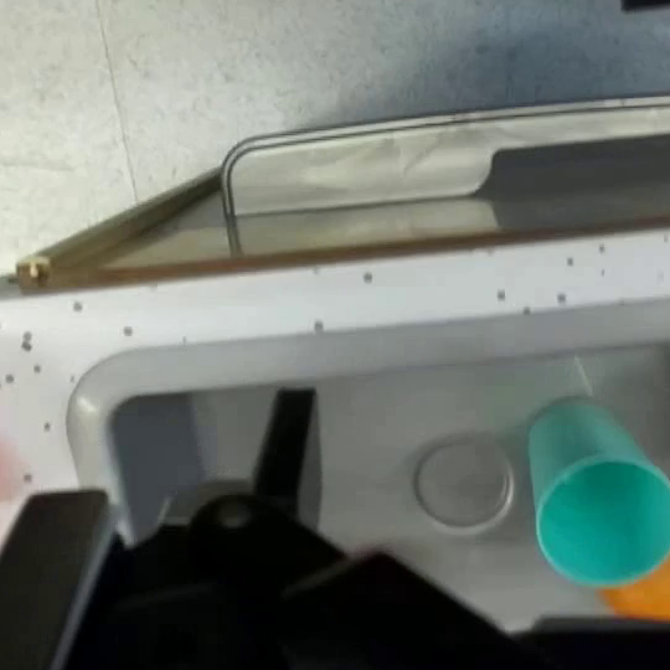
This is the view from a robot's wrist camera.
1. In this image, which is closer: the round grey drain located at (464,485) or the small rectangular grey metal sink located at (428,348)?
The small rectangular grey metal sink.
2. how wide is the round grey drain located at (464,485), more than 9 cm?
Nope.
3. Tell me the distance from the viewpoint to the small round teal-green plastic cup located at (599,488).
31.8 cm.
